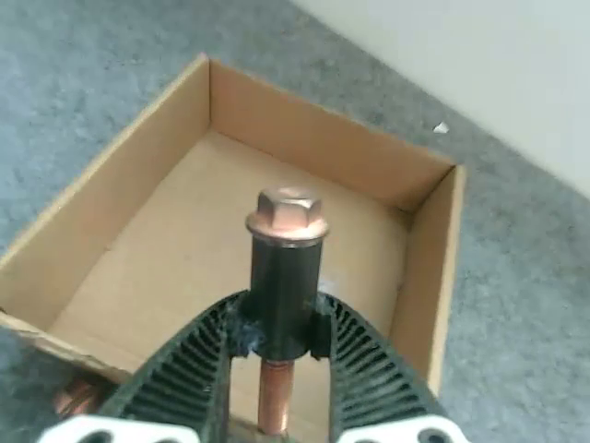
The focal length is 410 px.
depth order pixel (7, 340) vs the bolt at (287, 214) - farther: pixel (7, 340)
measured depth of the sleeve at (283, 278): 4.0 inches
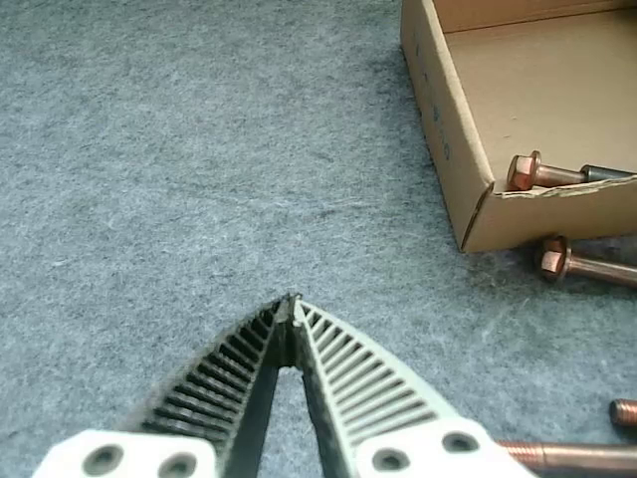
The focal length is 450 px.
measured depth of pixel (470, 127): 6.7 inches
